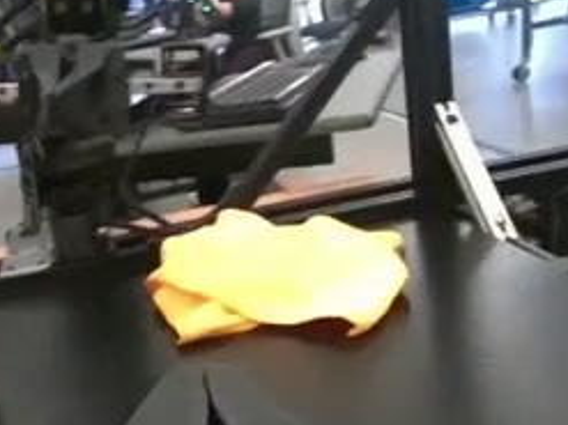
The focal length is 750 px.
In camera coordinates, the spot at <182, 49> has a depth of fifty-two centimetres.
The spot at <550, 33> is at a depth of four hundred eighty-one centimetres.
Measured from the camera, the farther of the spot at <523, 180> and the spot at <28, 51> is the spot at <523, 180>.
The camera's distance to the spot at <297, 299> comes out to fifty-five centimetres.
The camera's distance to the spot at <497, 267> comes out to sixty-one centimetres.
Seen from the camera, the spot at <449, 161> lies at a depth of seventy-three centimetres.
